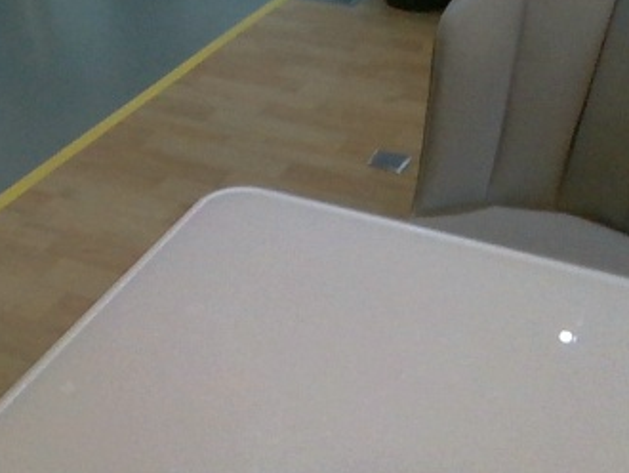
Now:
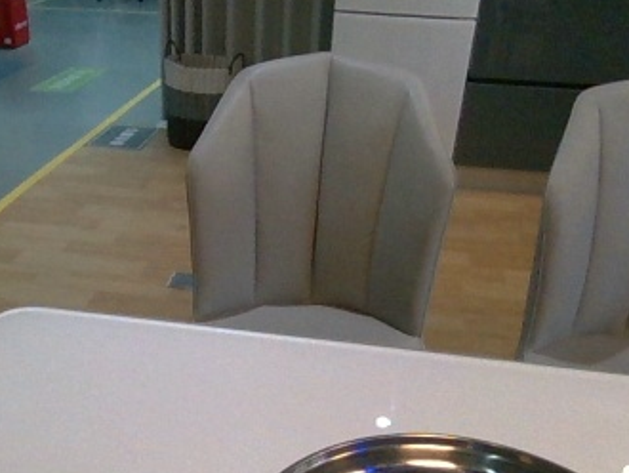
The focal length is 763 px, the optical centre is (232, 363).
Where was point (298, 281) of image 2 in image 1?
[544, 181]
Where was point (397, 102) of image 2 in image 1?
out of view
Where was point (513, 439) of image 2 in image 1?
out of view
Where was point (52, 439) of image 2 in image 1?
[273, 360]
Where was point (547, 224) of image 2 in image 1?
out of view
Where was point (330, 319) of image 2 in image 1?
[576, 231]
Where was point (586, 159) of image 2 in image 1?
out of view
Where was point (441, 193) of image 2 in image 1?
out of view
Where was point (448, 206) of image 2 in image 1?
out of view
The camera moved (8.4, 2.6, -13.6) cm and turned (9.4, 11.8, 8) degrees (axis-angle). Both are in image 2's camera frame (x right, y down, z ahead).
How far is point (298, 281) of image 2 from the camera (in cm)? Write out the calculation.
In image 1: (544, 181)
Lens distortion: small
With the camera's turn undone = (544, 181) rotated by (-9.4, -11.8, -8) degrees = (350, 288)
Parallax in x = 350 - 298 = 52 px
Pixels from centre = 350 - 232 = 118 px
Depth = (focal length · move right - pixels from centre · move ahead) / parallax = (763 · 8.4 - 118 · (-13.6)) / 52 = (6409.2 - (-1604.8)) / 52 = 8014 / 52 = 154.1 cm
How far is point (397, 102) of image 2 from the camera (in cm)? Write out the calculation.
In image 1: out of view, so can't triangulate
Depth by eye ≈ 132.5 cm
